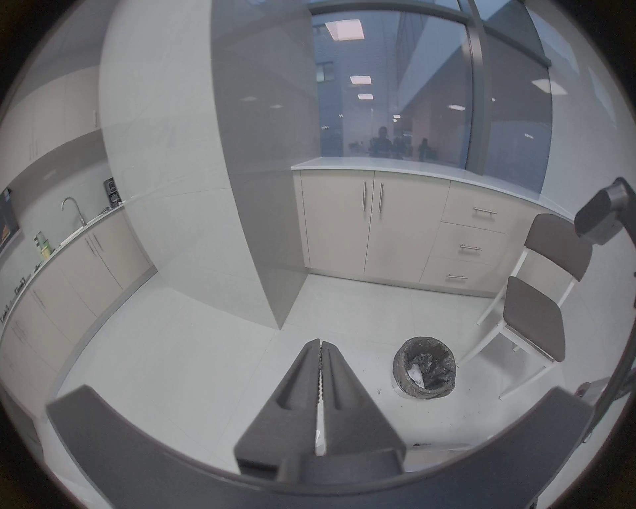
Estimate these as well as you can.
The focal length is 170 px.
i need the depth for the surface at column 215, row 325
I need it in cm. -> 95.4
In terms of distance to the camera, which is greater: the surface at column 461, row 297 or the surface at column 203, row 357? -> surface at column 461, row 297
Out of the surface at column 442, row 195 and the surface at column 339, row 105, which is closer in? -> surface at column 442, row 195
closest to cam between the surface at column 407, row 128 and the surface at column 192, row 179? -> surface at column 192, row 179
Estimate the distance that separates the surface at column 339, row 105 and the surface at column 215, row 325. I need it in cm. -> 170.6
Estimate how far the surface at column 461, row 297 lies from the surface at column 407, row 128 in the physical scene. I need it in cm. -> 125.6
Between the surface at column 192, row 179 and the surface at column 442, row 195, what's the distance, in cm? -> 106.7
